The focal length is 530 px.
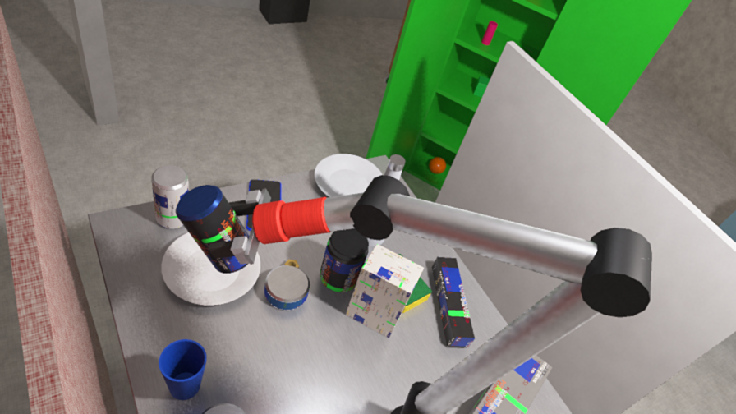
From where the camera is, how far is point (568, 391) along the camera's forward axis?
1.381 m

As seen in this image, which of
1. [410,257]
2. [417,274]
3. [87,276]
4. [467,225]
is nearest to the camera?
[467,225]

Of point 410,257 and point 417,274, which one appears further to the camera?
point 410,257

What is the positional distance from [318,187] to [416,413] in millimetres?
610

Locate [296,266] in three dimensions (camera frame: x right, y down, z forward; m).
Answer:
(-0.143, 0.120, 1.074)

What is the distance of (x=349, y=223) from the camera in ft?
2.266

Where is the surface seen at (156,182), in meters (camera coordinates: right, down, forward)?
(-0.397, -0.045, 1.001)

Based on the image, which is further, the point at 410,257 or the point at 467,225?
the point at 410,257

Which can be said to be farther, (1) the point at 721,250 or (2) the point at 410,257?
(2) the point at 410,257

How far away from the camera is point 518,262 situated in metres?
0.563

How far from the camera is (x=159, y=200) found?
1.024 meters

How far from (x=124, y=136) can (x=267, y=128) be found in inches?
22.79

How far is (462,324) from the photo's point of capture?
1.033 meters

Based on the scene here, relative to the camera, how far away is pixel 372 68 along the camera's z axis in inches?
113.12

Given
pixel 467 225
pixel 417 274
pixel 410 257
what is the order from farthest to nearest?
1. pixel 410 257
2. pixel 417 274
3. pixel 467 225

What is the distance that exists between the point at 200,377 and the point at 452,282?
52.3cm

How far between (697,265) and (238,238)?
856mm

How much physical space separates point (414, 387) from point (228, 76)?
207.3cm

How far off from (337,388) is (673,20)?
1.385 m

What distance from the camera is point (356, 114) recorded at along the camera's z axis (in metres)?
2.566

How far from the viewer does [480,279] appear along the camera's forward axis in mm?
1599

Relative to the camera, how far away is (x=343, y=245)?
3.281 ft

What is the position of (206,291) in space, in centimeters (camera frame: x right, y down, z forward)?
(-30.3, 15.8, 100.3)
